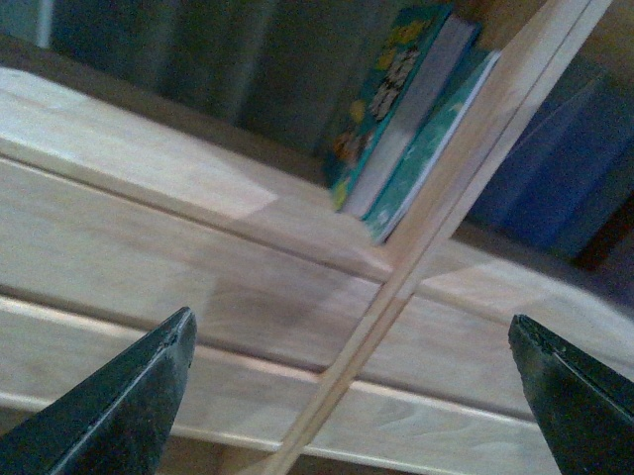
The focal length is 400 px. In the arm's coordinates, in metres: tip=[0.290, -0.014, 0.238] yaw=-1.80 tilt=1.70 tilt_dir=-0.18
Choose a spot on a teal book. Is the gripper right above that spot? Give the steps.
Teal book: pixel (403, 185)
Spot straight below the gripper: below the picture
Offset right in the picture ≈ 0.101 m
Offset up in the picture ≈ 0.347 m
Picture right, in the arm's axes = (cos(yaw), sin(yaw)) = (cos(-1.80), sin(-1.80)) = (-0.227, -0.974)
Picture up, in the arm's axes = (-sin(yaw), cos(yaw)) = (0.974, -0.227)
Move = offset right × picture right + offset up × picture up = 0.101 × (-0.227, -0.974) + 0.347 × (0.974, -0.227) = (0.315, -0.177) m
Goal = tip + move = (0.290, -0.014) + (0.315, -0.177) = (0.605, -0.191) m
Length of the move = √(0.315² + (-0.177)²) = 0.361 m
Lined up (within 0.02 m)? 0.361 ≥ 0.02, so no
